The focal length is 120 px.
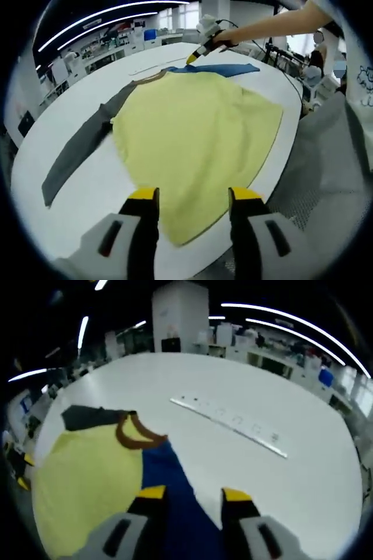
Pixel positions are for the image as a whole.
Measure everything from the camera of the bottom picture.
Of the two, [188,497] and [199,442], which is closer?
[188,497]

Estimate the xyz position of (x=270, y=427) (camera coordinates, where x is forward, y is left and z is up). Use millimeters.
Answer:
(228, -170, 9)

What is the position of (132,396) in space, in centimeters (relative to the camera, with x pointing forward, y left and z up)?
(33.8, 18.5, 10.9)

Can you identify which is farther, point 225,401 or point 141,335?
point 141,335

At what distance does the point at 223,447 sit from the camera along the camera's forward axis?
19.6 cm

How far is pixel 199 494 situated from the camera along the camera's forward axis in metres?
0.14

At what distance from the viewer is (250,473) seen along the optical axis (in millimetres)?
158

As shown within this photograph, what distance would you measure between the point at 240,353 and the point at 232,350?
0.436 ft

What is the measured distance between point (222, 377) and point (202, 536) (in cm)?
47.6

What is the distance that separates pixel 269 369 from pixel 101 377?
3.07m

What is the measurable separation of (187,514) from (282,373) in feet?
10.32

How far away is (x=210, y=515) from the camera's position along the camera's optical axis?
0.12m

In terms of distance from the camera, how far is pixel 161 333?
2041 mm

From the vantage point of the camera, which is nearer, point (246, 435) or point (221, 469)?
point (221, 469)

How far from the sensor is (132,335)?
3619 millimetres

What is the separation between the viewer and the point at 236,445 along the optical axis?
0.20m

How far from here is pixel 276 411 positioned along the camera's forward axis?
0.892 feet
